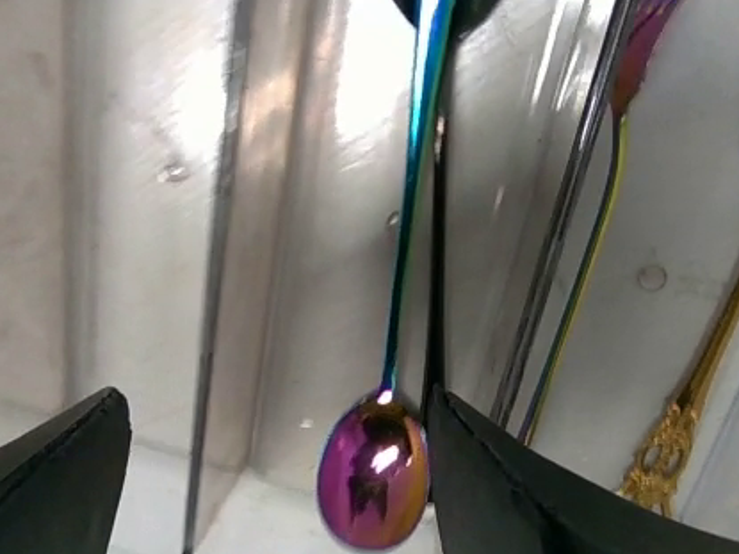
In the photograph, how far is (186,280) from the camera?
24.7cm

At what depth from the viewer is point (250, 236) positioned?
0.237 meters

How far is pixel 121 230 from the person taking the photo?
9.63 inches

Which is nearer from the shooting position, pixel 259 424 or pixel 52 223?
pixel 52 223

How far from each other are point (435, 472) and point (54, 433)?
75 mm

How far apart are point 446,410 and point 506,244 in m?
0.100

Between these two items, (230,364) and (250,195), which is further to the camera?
(230,364)

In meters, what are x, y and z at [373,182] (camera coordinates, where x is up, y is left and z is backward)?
(0.030, -0.001, -0.225)

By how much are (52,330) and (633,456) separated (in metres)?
0.213

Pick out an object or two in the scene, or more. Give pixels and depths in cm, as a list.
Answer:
- tray (221,246): 24.0 cm
- iridescent spoon (373,471): 22.3 cm
- iridescent fork (649,32): 19.9 cm

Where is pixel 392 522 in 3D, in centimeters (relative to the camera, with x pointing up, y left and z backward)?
(-8.1, -0.7, -22.5)

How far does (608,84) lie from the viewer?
205mm

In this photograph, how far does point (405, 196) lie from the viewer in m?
0.224

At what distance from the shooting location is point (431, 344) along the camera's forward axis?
9.40 inches

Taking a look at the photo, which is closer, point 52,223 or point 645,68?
point 645,68

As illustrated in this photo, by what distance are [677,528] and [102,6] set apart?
218 mm

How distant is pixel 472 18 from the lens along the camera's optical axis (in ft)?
0.663

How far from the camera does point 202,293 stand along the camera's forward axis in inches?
9.75
